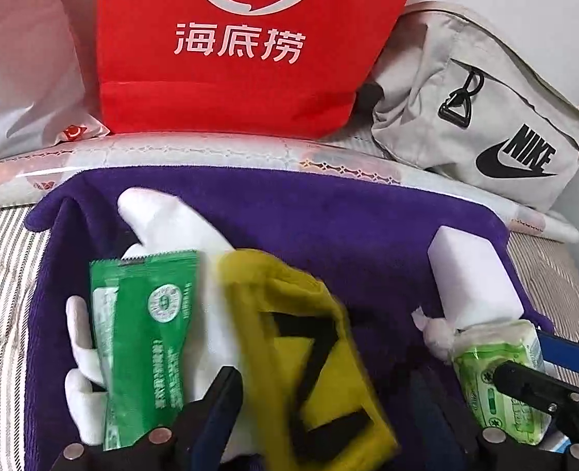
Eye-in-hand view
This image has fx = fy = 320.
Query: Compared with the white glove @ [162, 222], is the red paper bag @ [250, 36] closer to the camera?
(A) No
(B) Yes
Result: (A) No
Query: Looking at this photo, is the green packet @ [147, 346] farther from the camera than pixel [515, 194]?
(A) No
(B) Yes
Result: (A) No
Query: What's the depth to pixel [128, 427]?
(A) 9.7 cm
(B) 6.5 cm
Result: (A) 9.7 cm
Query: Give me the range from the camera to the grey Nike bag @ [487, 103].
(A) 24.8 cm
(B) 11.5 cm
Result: (A) 24.8 cm
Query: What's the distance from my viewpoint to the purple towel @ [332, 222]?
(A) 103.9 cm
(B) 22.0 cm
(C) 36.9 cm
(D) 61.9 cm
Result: (B) 22.0 cm
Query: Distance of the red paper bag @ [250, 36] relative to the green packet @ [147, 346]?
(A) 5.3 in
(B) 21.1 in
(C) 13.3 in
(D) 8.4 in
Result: (D) 8.4 in
